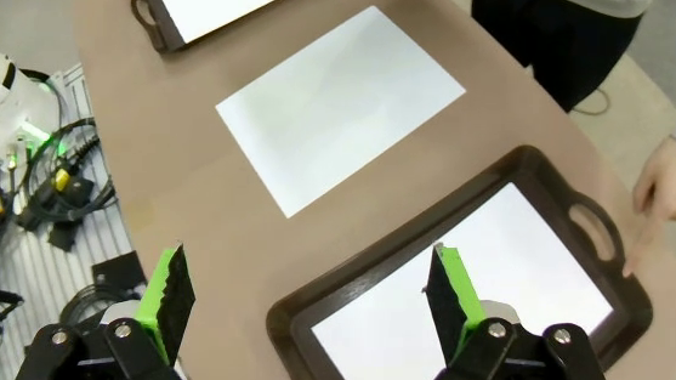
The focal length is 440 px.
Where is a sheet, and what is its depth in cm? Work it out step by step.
Position in the image: (321, 114)
Edges: (251, 162), (421, 49)
Apparent size = √((421 - 251)² + (162 - 49)²) = 204 px
Actual size ≈ 29.3 cm
Distance from the camera = focal length · actual size / apparent size = 440 · 29.3 / 204 = 63.2 cm
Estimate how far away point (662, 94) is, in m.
1.397
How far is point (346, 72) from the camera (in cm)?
62.9
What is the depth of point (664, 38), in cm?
150.0
